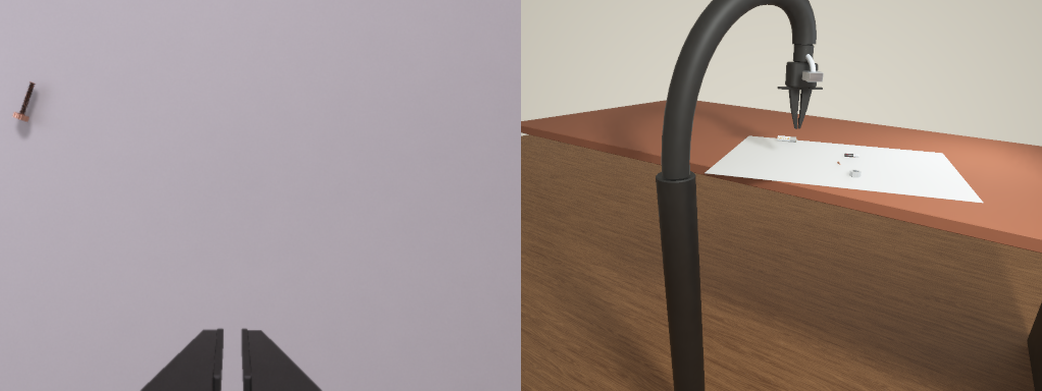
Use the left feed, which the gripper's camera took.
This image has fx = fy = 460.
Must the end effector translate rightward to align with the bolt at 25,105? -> No.
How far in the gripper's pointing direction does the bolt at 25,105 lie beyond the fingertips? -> 86 mm.
